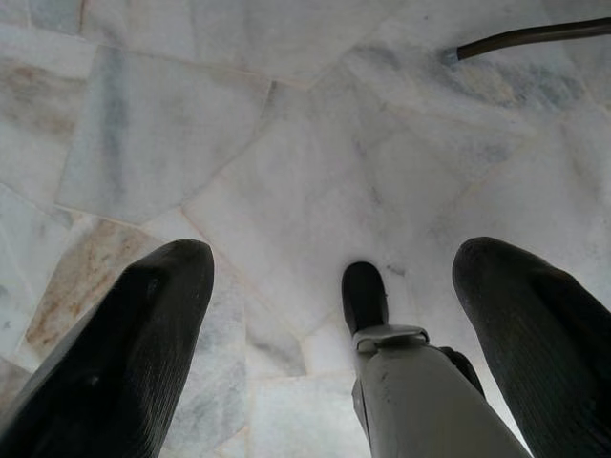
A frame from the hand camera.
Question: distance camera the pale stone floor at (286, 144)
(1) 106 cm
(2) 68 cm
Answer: 2

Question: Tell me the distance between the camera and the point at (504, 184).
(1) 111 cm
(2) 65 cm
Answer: 2

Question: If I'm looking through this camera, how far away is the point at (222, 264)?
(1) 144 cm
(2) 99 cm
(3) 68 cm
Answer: 3

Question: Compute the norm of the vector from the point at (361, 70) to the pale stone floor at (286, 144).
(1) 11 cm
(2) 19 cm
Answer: 2

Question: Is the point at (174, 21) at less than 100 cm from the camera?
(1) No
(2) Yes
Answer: 2

